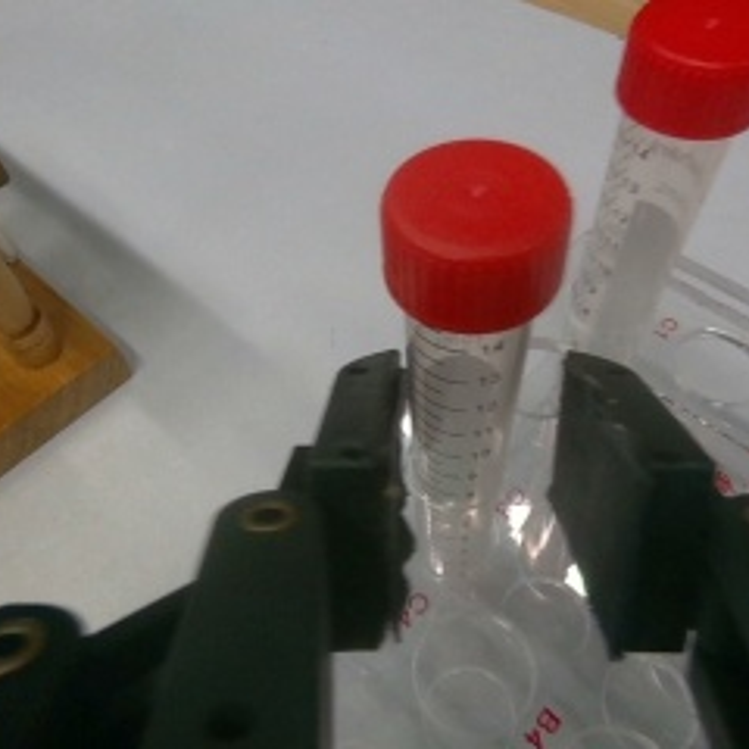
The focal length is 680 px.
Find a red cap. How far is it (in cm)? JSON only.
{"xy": [475, 201], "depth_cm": 5.8}
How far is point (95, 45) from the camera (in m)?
0.344
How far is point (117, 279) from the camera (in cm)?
24.5
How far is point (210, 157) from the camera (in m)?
0.285
